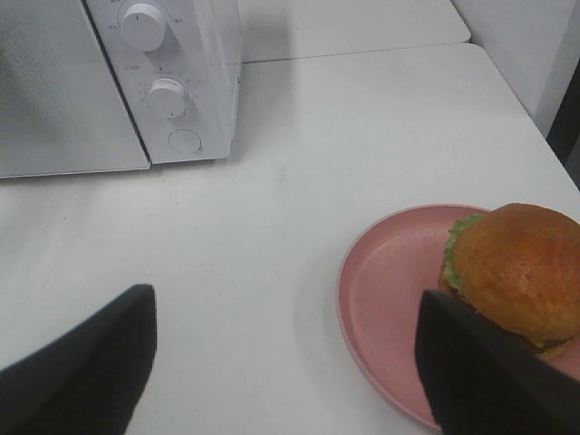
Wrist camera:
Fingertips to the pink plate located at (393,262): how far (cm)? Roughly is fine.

31cm.

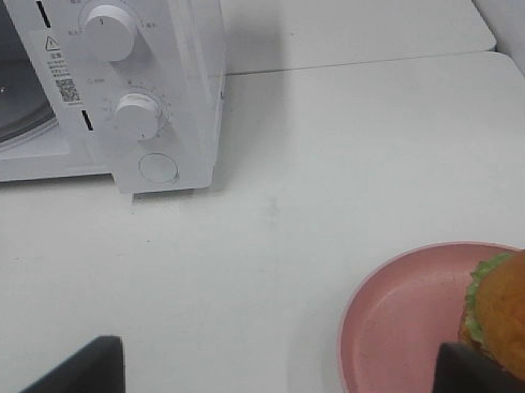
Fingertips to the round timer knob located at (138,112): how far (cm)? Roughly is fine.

36cm.

